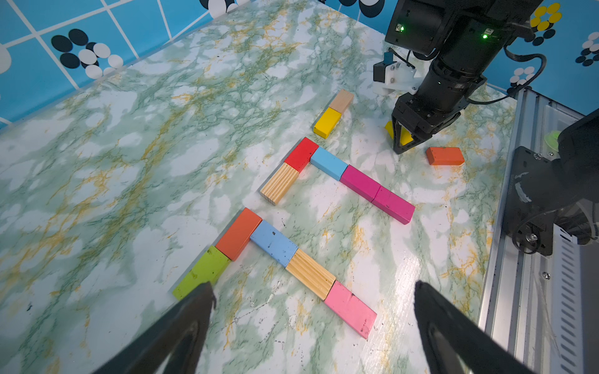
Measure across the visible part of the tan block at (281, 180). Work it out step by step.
Real size ≈ 6.2 cm
Edge pixels: (267, 199), (292, 167)
Size in the image = √((292 - 267)² + (199 - 167)²) = 41 px
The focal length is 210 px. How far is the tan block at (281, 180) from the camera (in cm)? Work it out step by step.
Depth = focal length × real size / size in the image = 210 × 6.2 / 41 = 31.8 cm
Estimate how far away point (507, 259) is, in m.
0.320
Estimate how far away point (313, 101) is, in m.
0.427
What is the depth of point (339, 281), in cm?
27.9
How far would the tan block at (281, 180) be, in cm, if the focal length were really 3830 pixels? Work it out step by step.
Depth = focal length × real size / size in the image = 3830 × 6.2 / 41 = 579.2 cm
